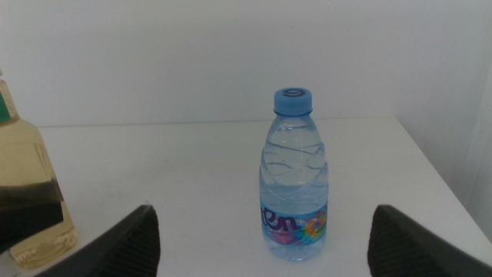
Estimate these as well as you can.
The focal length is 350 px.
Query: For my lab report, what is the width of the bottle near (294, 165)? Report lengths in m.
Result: I'd put it at 0.060 m.
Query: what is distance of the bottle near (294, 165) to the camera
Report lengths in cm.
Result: Somewhere near 29.7 cm.
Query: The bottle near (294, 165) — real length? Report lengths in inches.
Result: 6.4 in or so.
